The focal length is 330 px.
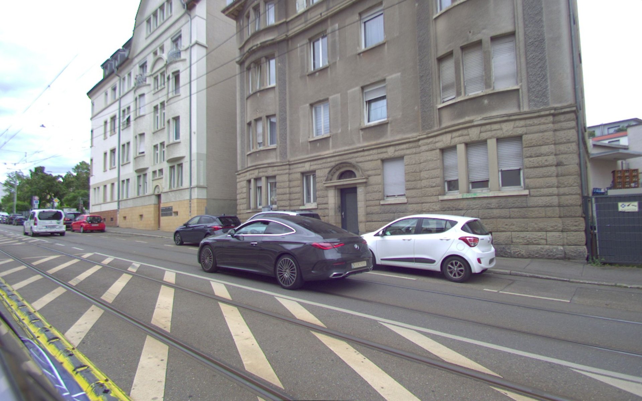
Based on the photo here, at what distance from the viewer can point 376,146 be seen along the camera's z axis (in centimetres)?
1359

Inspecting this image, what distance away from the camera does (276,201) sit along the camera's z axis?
17559mm

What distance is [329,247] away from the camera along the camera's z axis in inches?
226

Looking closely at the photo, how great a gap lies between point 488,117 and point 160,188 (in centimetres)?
2319

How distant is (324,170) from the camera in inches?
610

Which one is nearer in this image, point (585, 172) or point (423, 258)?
point (423, 258)

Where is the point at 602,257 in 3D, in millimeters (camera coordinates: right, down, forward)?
(7890, 1549, 9197)

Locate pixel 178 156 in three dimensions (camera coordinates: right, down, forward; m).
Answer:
(-9.73, -2.91, 23.52)

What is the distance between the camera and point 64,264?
33.4ft

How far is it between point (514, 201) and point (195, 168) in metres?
18.9

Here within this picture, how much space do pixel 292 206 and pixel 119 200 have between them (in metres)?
22.6

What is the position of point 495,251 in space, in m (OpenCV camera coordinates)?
(4.23, 1.20, 7.87)

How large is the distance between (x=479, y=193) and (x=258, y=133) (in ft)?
39.4

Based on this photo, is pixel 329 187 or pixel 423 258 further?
pixel 329 187

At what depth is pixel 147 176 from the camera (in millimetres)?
27278

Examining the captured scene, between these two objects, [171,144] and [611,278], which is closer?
[611,278]

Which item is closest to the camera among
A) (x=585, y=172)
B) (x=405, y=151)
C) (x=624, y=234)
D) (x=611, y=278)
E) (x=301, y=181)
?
(x=611, y=278)

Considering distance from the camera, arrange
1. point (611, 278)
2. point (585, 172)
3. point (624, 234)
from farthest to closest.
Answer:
point (585, 172), point (624, 234), point (611, 278)

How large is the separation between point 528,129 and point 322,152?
8.32m

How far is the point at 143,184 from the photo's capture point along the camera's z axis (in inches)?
1108

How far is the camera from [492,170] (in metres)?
10.4

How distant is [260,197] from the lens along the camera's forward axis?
18712mm

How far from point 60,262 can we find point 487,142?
46.7 feet
